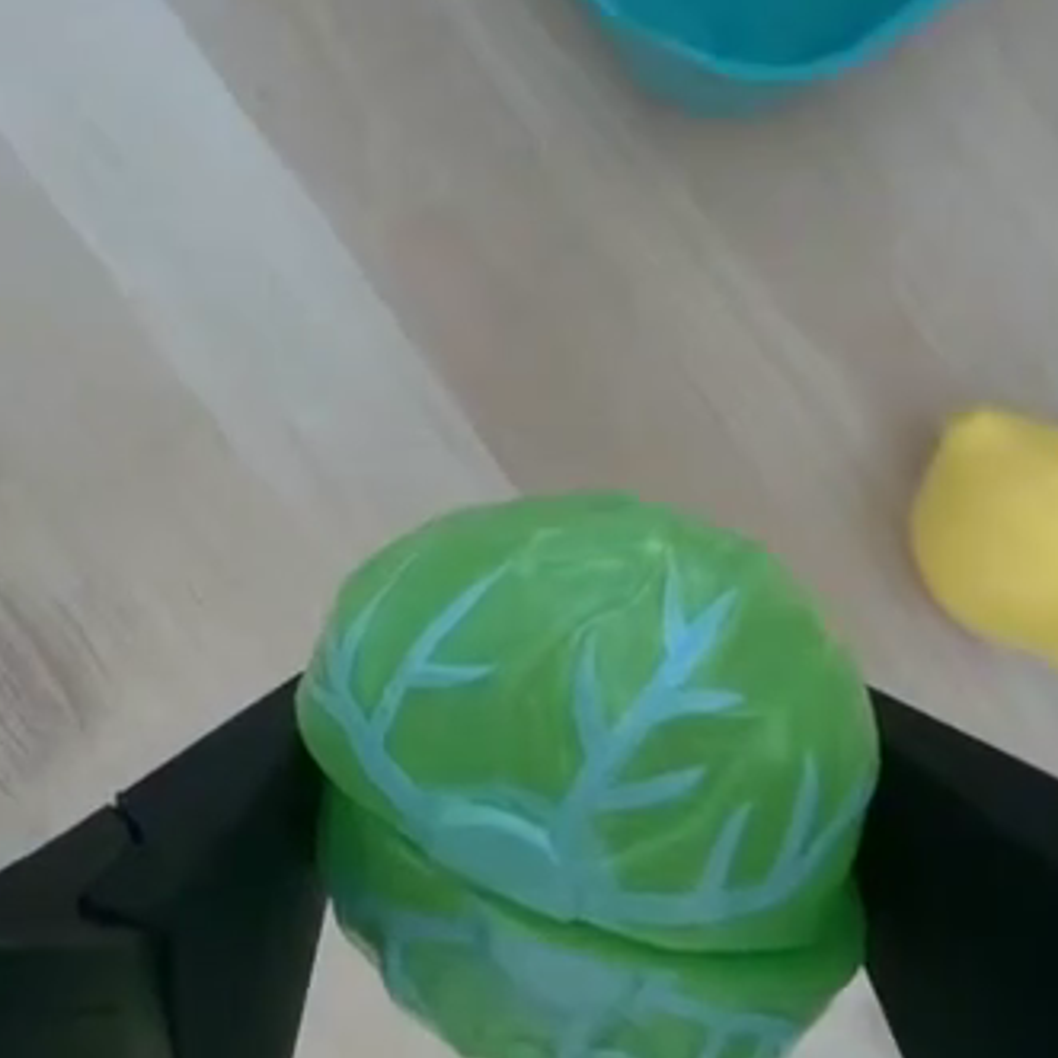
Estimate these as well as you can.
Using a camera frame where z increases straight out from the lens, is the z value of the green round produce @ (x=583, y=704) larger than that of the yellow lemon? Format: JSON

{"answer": "no"}

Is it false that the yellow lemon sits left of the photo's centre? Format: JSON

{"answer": "yes"}

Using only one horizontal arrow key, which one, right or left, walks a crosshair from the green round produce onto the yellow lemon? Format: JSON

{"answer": "right"}

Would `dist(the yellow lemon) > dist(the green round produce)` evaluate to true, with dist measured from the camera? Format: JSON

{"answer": "yes"}

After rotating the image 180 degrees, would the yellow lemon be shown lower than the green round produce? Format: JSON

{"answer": "yes"}

